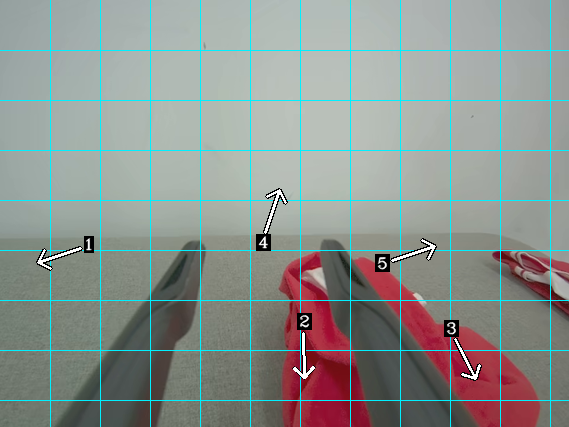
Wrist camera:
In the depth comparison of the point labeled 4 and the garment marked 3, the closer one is the garment marked 3.
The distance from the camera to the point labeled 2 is one hundred seventy-two millimetres.
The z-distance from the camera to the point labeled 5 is four hundred ninety-four millimetres.
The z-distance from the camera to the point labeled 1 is two hundred eighty-two millimetres.
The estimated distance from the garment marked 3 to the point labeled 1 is three hundred ninety-five millimetres.
